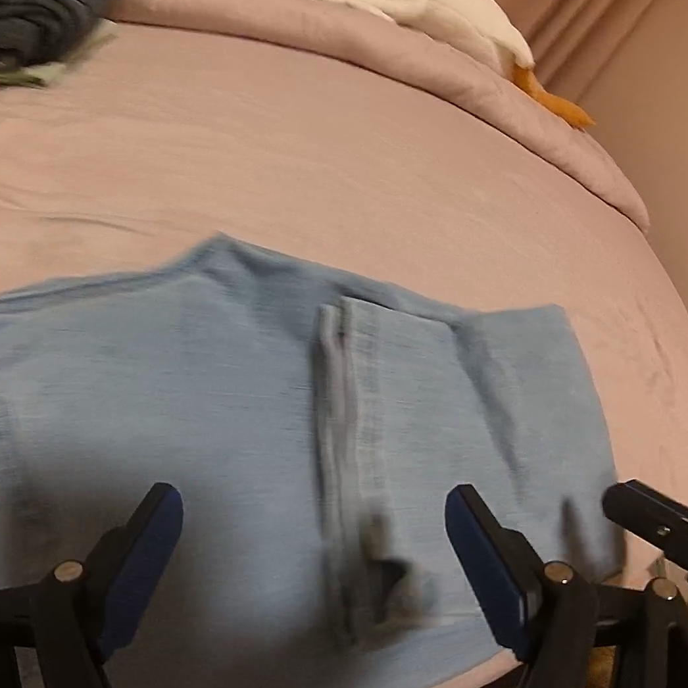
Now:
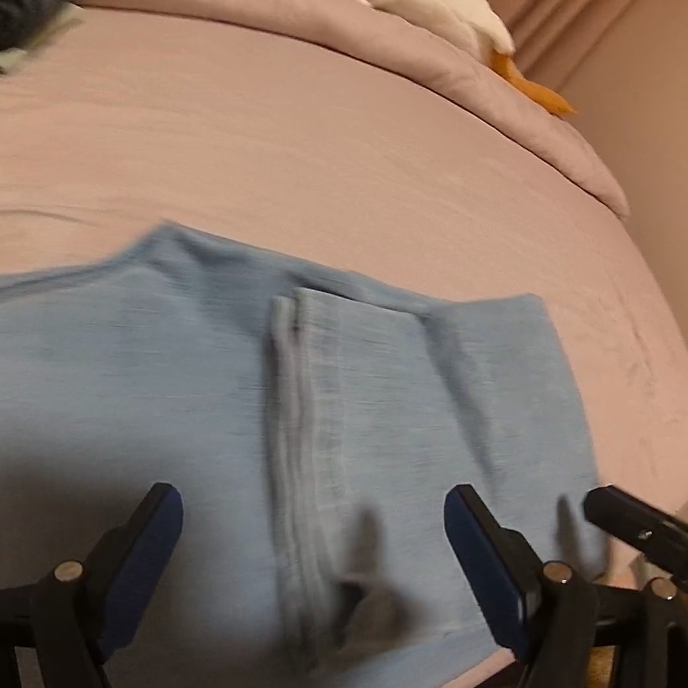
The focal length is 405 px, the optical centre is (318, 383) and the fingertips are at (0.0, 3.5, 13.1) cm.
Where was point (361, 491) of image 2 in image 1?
[400, 482]
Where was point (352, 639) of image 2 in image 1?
[393, 616]
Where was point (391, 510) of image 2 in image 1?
[427, 501]
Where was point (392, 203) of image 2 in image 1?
[422, 218]
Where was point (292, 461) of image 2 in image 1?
[338, 454]
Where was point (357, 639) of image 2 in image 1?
[397, 616]
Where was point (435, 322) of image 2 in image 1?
[465, 330]
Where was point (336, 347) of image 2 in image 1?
[377, 351]
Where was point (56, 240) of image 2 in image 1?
[110, 247]
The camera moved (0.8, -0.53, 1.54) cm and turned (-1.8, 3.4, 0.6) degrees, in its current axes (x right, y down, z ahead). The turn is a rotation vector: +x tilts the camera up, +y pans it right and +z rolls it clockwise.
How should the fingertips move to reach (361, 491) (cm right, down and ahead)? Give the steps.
In image 1: (400, 482)
Lens distortion: small
Without the rotation = (400, 482) rotated by (1.8, -3.4, -0.6) degrees = (376, 467)
Parallax in y = 467 - 491 = -24 px
Pixels from centre = 467 - 383 = 84 px
Depth = (focal length × move down - pixels from centre × move ahead) / parallax = (405 × (-0.53) - 84 × 1.54) / (-24) = (-214.65 - 129.36) / (-24) = -344.01 / (-24) = 14.3 cm
Right of the camera = (x - centre x) × depth / focal length = (361 - 318) × 14.3 / 405 = 1.5 cm
Down from the camera = (y - centre y) × depth / focal length = (491 - 383) × 14.3 / 405 = 3.8 cm
Offset = (right, down, depth) - fingertips = (1.5, 3.8, 14.3) - (0.0, 3.5, 13.1) = (1.5, 0.3, 1.2) cm
Between the fingers? maybe
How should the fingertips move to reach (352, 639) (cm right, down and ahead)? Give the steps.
In image 1: (393, 616)
Lens distortion: too large to triangulate
Depth by eye ≈ 12.1 cm
Right of the camera ≈ 1.2 cm
Down from the camera ≈ 9.0 cm
Offset = (right, down, depth) - fingertips = (1.2, 9.0, 12.1) - (0.0, 3.5, 13.1) = (1.2, 5.5, -1.0) cm
Between the fingers? no
